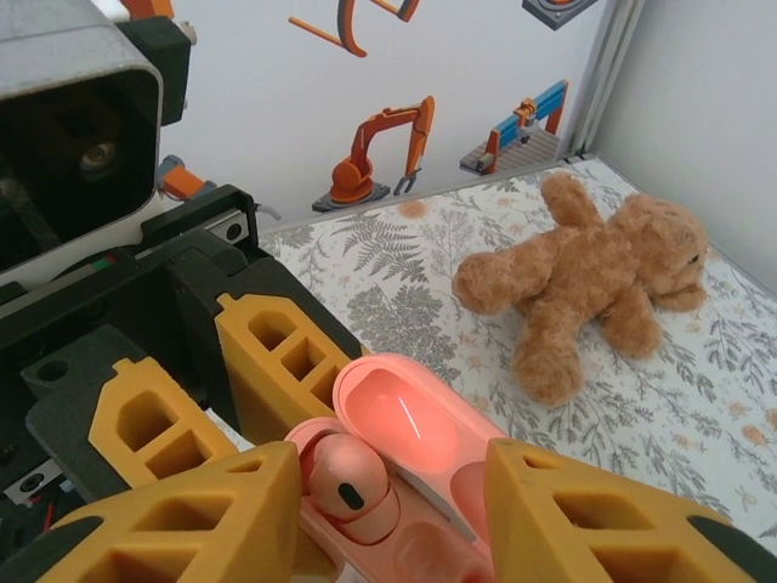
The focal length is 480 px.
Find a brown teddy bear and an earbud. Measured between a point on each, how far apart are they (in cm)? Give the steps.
Brown teddy bear: at (589, 267), depth ≈ 48.5 cm
Earbud: at (349, 486), depth ≈ 9.4 cm
Offset in the image plane ≈ 22.0 cm
Depth offset = 48.5 − 9.4 = 39.1 cm
Distance = √(offset in the image plane² + depth offset²) = √(22.0² + 39.1²) = 44.9 cm
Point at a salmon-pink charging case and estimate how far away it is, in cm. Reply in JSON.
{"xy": [392, 403], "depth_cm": 10.5}
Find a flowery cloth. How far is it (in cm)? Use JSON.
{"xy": [681, 422], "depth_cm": 45.0}
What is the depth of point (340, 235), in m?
0.63
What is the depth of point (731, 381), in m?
0.48
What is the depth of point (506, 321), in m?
0.53
